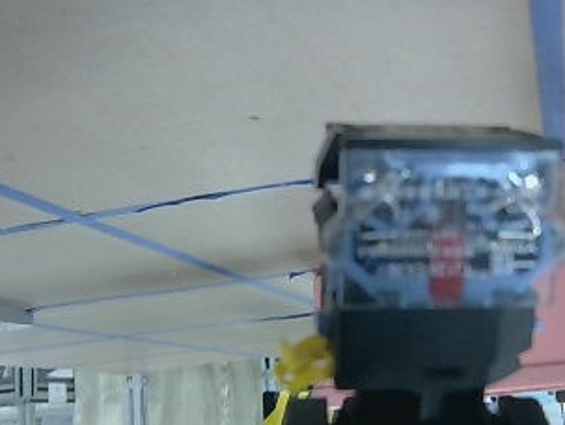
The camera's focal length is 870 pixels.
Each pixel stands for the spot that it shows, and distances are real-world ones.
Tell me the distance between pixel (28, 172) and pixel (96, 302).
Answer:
Just about 12.9 in.
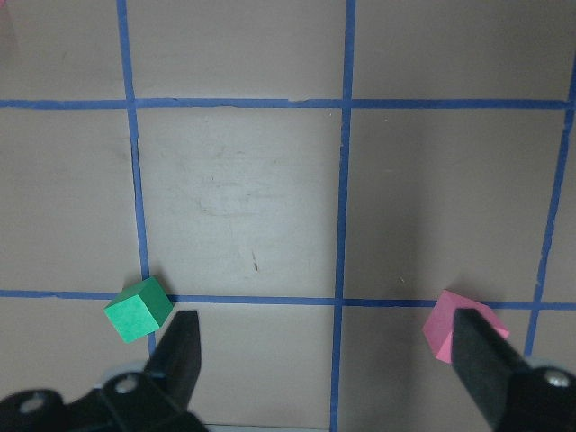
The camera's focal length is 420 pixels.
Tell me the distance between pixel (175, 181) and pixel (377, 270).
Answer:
Just about 10.3 in.
